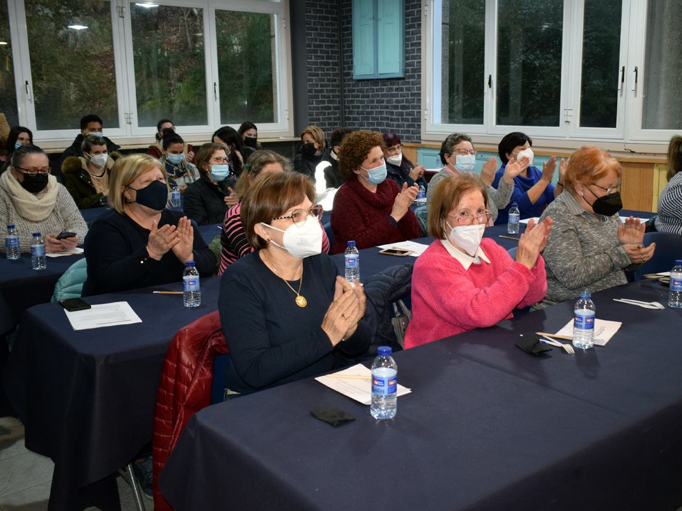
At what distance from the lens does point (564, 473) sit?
4.83 feet

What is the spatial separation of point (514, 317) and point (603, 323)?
342mm

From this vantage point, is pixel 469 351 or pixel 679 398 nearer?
pixel 679 398

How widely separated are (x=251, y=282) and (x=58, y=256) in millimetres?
2250

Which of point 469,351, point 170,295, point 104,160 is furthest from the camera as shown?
point 104,160

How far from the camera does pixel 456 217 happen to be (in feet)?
8.19

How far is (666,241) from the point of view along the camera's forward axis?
3618mm

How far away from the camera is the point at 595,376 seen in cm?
195

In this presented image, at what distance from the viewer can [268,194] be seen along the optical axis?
224 cm

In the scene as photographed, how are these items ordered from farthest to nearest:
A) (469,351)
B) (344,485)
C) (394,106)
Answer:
(394,106) > (469,351) > (344,485)

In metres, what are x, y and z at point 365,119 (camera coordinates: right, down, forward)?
(0.39, -2.13, 10.84)

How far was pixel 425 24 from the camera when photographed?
372 inches

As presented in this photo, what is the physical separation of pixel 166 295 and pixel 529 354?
1.60 m

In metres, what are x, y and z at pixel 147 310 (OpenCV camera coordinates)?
(-0.77, 0.22, 2.79)

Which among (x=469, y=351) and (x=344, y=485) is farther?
(x=469, y=351)

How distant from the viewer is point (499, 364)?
2041mm

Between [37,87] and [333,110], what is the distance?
439 centimetres

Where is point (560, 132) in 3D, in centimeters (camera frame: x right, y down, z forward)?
(256, -143, 807)

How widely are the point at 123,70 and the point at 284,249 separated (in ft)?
26.7

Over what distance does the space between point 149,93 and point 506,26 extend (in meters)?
4.92

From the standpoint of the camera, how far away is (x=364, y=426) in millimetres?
1627

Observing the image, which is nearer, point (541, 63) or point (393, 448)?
point (393, 448)

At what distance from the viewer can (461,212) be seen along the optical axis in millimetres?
2507
